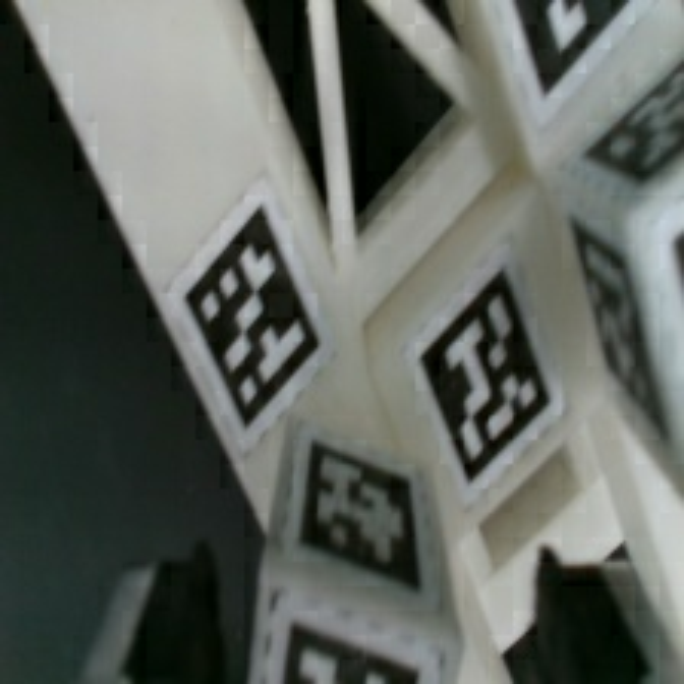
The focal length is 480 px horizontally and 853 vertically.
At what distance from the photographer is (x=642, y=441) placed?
0.280 feet

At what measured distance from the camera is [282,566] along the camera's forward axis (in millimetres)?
78

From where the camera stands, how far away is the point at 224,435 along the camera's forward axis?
0.342 feet

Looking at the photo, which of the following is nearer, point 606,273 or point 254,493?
point 606,273

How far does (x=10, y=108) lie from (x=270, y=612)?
0.18 m

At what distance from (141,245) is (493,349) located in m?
0.07

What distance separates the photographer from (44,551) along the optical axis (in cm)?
22.1

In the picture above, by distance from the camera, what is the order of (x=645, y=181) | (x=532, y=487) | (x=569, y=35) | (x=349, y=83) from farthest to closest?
(x=532, y=487)
(x=349, y=83)
(x=569, y=35)
(x=645, y=181)

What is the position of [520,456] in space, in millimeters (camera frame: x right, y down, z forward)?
(38, 15, 105)

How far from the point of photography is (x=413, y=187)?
10.5cm

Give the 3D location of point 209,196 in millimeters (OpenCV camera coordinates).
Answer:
(-27, -16, 95)

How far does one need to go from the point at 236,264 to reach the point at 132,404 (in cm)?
13.3

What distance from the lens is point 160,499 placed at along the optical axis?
0.22 meters

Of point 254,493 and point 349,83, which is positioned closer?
point 254,493

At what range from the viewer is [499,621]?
201 millimetres

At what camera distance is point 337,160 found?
0.10 m

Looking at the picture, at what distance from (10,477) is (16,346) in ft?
0.12

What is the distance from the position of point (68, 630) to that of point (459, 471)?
208 mm

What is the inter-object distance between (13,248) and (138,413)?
61mm

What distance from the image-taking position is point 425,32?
9.7 centimetres

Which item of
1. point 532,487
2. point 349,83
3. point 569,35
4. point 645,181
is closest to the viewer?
point 645,181

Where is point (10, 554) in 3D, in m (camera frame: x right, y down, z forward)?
(-0.154, 0.056, 0.221)

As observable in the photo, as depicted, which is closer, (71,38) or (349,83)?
(71,38)
